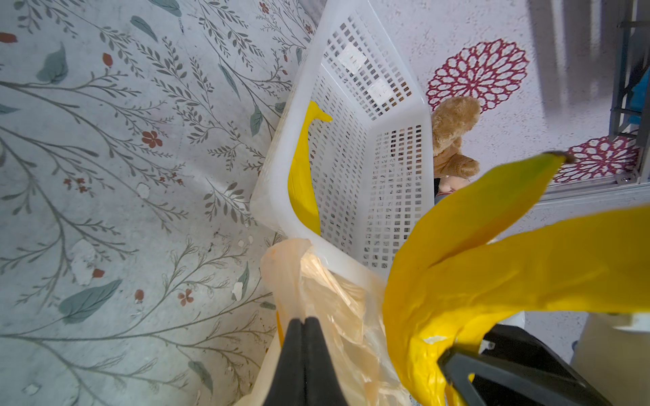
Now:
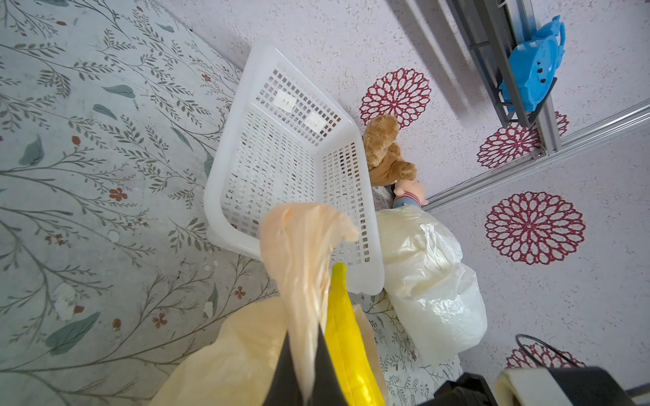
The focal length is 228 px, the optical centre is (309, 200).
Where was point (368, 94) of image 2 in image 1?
[445, 66]
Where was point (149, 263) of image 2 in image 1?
[180, 228]
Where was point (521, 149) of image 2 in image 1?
[606, 169]
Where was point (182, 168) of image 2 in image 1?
[226, 119]
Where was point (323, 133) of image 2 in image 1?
[385, 106]
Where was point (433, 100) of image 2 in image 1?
[523, 89]
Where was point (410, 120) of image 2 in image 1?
[485, 108]
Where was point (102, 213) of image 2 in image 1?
[132, 160]
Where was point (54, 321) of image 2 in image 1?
[69, 283]
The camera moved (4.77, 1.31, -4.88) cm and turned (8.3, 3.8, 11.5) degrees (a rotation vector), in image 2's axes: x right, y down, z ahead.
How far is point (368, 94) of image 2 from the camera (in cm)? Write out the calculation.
Match in image 1: (445, 66)
Lens distortion: small, but non-square pixels can throw off triangulation
Depth ~ 54.7 cm
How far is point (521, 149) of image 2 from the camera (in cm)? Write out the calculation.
Match in image 1: (606, 169)
Lens distortion: small
Corrected for the turn = (606, 169) rotated by (-8.3, -3.8, -11.5) degrees = (554, 152)
Shift in x = 554 - 521 = 33 px
Pixels from centre = 554 - 309 = 245 px
Depth = (focal length * move right - pixels from centre * move ahead) / shift = (228 * 4.77 - 245 * (-4.88)) / 33 = (1087.56 - (-1195.6)) / 33 = 2283.16 / 33 = 69.2 cm
